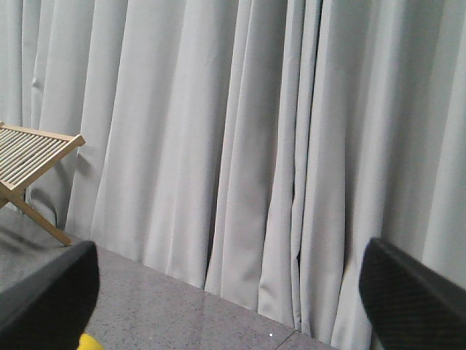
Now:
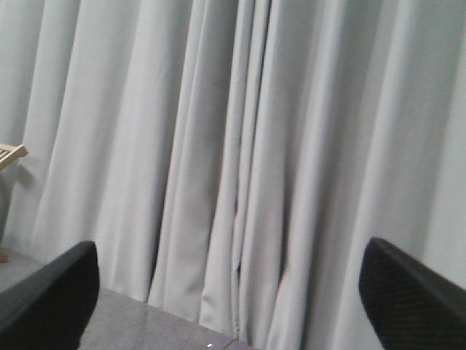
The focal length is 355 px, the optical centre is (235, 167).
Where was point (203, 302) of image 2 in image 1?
[261, 290]
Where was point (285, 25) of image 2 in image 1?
out of view
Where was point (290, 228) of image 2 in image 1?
[352, 214]
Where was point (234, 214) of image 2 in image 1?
[291, 199]
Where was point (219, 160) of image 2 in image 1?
[273, 144]
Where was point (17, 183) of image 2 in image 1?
[76, 171]
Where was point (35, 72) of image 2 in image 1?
[89, 64]
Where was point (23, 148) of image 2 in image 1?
[80, 138]
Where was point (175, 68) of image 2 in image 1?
[225, 50]
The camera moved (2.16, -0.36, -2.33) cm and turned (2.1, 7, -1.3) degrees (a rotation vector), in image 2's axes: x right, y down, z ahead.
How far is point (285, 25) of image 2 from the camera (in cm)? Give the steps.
Match in image 1: out of view, so can't triangulate
Estimated depth ~ 62.0 cm
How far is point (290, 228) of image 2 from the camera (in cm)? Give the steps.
Match in image 1: (352, 214)
Lens distortion: small
With the camera's turn undone = (352, 214) rotated by (-2.1, -7, 1.3) degrees = (305, 228)
Disparity in x = 305 - 290 = 15 px
Pixels from centre = 305 - 235 = 70 px
Depth = (focal length * move right - pixels from centre * move ahead) / disparity = (355 * 2.16 - 70 * (-2.33)) / 15 = (766.8 - (-163.1)) / 15 = 929.9 / 15 = 62.0 cm
